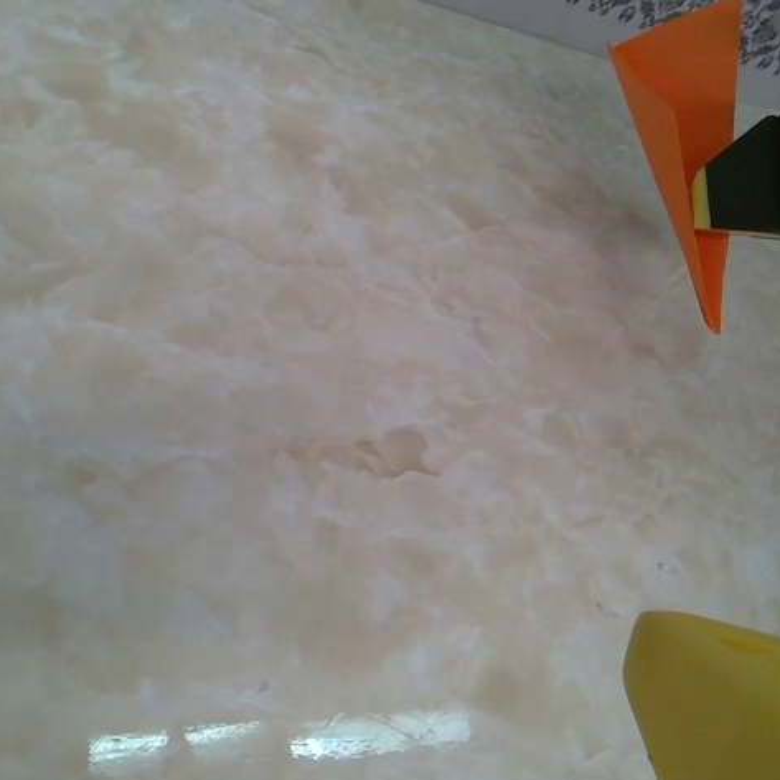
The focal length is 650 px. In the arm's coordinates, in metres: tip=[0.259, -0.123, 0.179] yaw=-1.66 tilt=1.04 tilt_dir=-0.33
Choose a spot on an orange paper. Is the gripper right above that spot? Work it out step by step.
Orange paper: pixel (680, 66)
Where the gripper would land: (123, 725)
Gap right in the image ≈ 0.240 m
Gap up in the image ≈ 0.333 m
Image right, in the arm's axes = (cos(yaw), sin(yaw)) = (cos(-1.66), sin(-1.66)) = (-0.089, -0.996)
Image up, in the arm's axes = (-sin(yaw), cos(yaw)) = (0.996, -0.089)
Move = gap right × image right + gap up × image up = 0.240 × (-0.089, -0.996) + 0.333 × (0.996, -0.089) = (0.310, -0.269) m
Goal = tip + move = (0.259, -0.123) + (0.310, -0.269) = (0.569, -0.392) m
Distance to move = √(0.310² + (-0.269)²) = 0.410 m
Lined up (within 0.02 m)? 0.410 ≥ 0.02, so no
